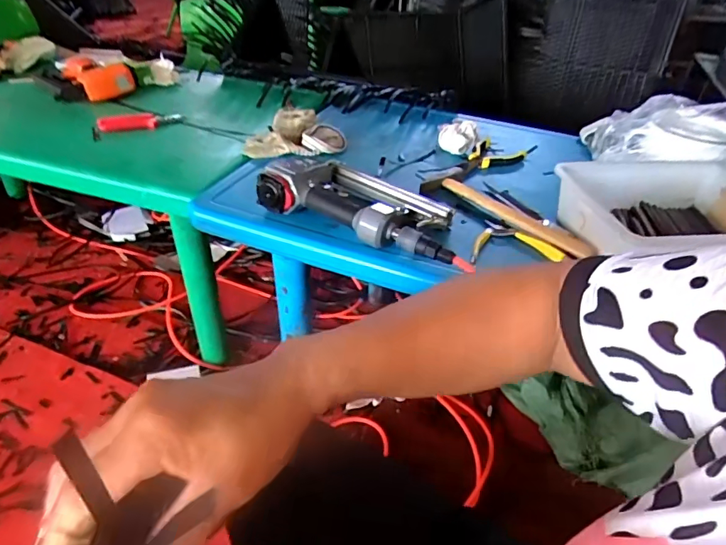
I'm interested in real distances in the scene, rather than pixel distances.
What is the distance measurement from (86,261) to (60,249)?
0.373 feet

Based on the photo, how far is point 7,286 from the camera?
1.26 meters

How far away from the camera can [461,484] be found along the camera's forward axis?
2.922 ft

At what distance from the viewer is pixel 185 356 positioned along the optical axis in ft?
3.56

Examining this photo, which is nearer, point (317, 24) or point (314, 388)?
point (314, 388)

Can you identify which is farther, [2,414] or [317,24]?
[317,24]

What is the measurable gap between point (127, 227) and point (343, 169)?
41.64 inches

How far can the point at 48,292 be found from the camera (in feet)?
4.15

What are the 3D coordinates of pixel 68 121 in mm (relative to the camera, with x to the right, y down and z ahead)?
(-558, -286, 904)

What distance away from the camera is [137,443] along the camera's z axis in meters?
0.19

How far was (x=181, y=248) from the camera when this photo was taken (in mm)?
902

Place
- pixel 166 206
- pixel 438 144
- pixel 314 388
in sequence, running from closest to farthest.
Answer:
pixel 314 388 < pixel 166 206 < pixel 438 144

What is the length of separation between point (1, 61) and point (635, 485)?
1.61 metres

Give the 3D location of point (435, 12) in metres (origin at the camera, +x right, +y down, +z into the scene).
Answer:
(0.330, -1.186, 2.170)

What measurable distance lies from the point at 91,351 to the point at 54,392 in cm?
12.0

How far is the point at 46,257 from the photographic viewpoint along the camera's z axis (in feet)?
4.60

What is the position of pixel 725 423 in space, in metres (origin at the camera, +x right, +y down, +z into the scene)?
(0.169, 0.070, 0.222)

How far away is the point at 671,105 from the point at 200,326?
3.222 ft

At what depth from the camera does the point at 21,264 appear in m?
1.34

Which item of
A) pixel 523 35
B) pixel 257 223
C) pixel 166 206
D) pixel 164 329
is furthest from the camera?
pixel 523 35

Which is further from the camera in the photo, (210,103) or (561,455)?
(210,103)

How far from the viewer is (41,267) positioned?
52.83 inches

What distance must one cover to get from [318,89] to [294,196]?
527 millimetres
